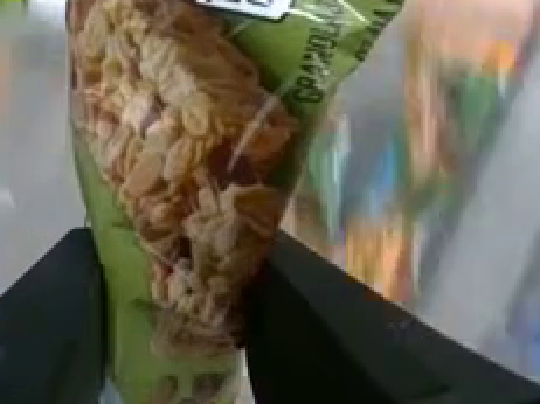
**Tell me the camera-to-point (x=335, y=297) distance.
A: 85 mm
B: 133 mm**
A: 85 mm

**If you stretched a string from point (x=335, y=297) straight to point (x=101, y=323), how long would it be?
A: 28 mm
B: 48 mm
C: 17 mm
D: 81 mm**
A: 28 mm

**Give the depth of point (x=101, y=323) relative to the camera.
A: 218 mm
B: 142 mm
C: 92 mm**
C: 92 mm

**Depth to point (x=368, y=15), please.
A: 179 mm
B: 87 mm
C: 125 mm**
B: 87 mm

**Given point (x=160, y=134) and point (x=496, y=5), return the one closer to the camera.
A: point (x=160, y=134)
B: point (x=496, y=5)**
A: point (x=160, y=134)

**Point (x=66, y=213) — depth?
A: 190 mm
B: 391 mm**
B: 391 mm

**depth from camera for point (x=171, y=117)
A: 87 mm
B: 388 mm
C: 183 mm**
A: 87 mm

